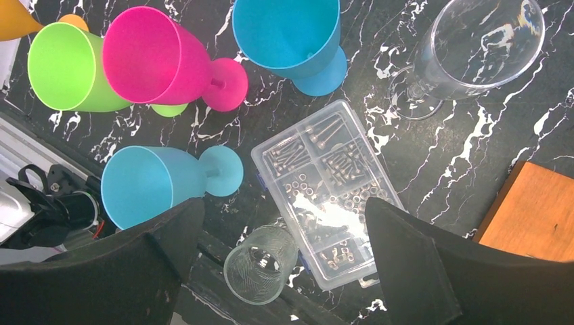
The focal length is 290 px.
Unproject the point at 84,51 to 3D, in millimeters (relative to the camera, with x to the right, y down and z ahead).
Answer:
(-218, -122, 311)

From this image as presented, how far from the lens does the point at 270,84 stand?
0.400m

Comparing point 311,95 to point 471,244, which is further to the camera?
point 311,95

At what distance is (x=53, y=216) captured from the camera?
389mm

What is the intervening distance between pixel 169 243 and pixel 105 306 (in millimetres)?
37

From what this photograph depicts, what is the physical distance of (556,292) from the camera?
0.156 ft

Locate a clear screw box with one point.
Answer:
(325, 183)

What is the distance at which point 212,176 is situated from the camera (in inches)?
16.98

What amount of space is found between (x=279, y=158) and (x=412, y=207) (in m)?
0.178

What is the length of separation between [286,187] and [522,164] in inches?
10.43

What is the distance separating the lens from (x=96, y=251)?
0.260ft

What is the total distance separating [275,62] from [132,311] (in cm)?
25.2

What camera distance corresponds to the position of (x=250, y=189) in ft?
1.384

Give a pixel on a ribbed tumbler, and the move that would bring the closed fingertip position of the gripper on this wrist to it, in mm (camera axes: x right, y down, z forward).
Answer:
(260, 264), offset (-35, 117, 253)

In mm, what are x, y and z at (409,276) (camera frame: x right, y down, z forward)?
(40, 37, 96)

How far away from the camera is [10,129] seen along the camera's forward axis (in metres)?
0.532

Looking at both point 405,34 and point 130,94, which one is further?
point 405,34

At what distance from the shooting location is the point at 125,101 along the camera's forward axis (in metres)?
0.329

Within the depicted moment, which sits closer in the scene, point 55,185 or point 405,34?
point 405,34
